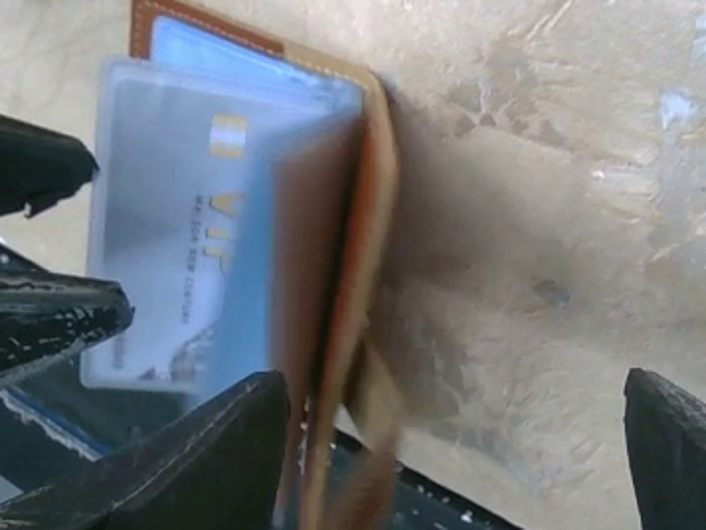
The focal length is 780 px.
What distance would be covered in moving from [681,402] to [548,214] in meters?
0.08

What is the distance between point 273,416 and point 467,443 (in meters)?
0.09

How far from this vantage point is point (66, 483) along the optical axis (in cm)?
9.6

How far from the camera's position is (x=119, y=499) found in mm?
89

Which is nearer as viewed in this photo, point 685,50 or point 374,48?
point 685,50

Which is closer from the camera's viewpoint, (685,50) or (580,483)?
(685,50)

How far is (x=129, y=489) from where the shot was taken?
0.300ft

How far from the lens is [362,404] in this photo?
21.3 cm

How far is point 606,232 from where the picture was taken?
178 mm

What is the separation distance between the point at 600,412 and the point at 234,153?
0.11 m

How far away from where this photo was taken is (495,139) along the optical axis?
0.621ft

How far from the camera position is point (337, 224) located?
187mm

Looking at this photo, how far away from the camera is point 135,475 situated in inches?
3.80

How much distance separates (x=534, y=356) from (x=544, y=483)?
3.7 centimetres

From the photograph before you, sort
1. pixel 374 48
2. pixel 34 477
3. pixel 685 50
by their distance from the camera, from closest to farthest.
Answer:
pixel 685 50
pixel 374 48
pixel 34 477

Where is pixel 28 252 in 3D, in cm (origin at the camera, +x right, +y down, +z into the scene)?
(-12.6, -0.5, 32.3)

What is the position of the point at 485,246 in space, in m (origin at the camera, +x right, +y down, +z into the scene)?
(0.034, -0.005, 0.198)

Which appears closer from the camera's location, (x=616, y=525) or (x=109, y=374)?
(x=616, y=525)

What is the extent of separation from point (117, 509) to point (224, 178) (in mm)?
123

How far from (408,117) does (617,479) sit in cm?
10.8

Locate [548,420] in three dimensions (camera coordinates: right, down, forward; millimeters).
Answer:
(52, 41, 200)

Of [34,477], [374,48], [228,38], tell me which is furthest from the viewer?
[34,477]

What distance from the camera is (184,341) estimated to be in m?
0.22
